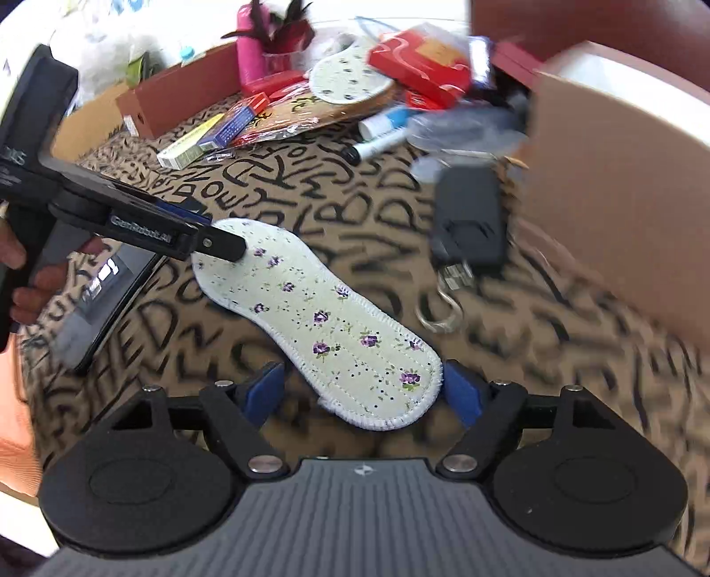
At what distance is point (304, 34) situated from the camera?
41.8 cm

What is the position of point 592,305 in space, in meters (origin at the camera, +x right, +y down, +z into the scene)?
(0.136, 0.010, 0.163)

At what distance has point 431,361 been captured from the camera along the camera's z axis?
0.464ft

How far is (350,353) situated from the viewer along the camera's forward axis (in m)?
0.149

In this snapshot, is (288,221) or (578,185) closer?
(578,185)

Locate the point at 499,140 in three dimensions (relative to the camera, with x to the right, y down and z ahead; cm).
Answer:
(13.2, -14.3, 28.0)

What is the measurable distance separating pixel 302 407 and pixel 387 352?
0.158 feet

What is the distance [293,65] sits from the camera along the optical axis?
0.503 meters

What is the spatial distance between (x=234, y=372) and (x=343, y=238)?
0.380ft

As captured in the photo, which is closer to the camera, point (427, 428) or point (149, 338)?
point (427, 428)

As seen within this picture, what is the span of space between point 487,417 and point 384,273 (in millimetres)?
138

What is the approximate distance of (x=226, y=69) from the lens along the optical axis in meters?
0.510

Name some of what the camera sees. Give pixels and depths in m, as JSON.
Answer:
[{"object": "insole", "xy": [320, 320], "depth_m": 0.166}, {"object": "box", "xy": [622, 185], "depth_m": 0.120}]

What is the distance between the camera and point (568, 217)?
0.518 feet

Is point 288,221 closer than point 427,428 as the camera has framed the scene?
No

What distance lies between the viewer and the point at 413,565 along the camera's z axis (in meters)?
0.033

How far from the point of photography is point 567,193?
0.149 metres

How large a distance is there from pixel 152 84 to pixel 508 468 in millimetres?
666
